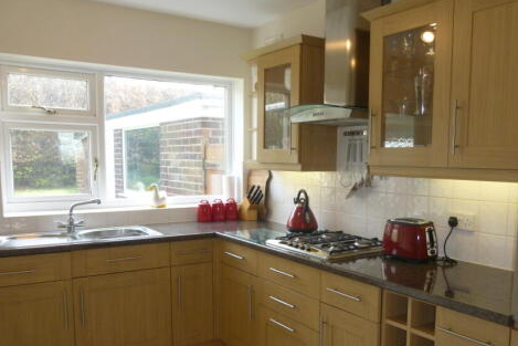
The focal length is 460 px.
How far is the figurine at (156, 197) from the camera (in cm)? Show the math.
Endpoints: (155, 183), (161, 208)
Physical span: about 19.6 cm
Span in pixels = sqrt((161 - 155)^2 + (208 - 183)^2) = 26 px
Depth = focal length * physical span / span in pixels = 460 * 19.6 / 26 = 346.8 cm
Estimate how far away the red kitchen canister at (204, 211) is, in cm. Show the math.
Endpoints: (203, 199), (203, 222)
Physical span: about 18.2 cm
Span in pixels = 222 - 199 = 23 px
Depth = focal length * physical span / span in pixels = 460 * 18.2 / 23 = 364.0 cm
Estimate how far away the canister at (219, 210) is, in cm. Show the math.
Endpoints: (218, 199), (218, 221)
Physical span: about 18.7 cm
Span in pixels = 221 - 199 = 22 px
Depth = focal length * physical span / span in pixels = 460 * 18.7 / 22 = 391.0 cm
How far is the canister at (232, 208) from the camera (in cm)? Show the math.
Endpoints: (231, 198), (231, 221)
Physical span: about 18.7 cm
Span in pixels = 221 - 198 = 23 px
Depth = focal length * physical span / span in pixels = 460 * 18.7 / 23 = 374.0 cm
